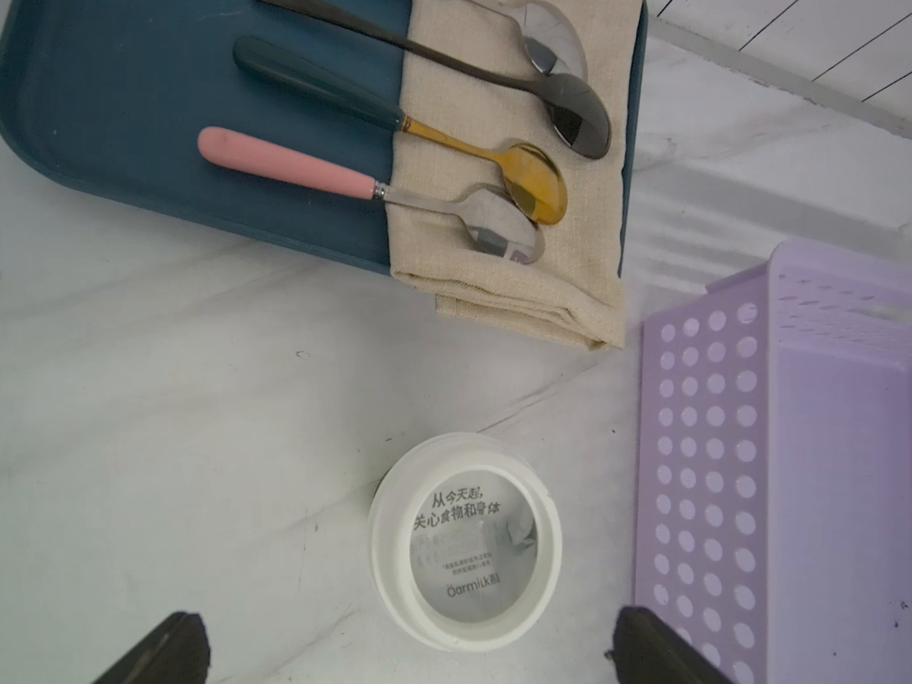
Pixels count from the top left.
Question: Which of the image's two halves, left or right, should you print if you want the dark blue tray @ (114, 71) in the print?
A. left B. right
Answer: A

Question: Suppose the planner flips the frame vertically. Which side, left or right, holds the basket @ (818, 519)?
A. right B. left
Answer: A

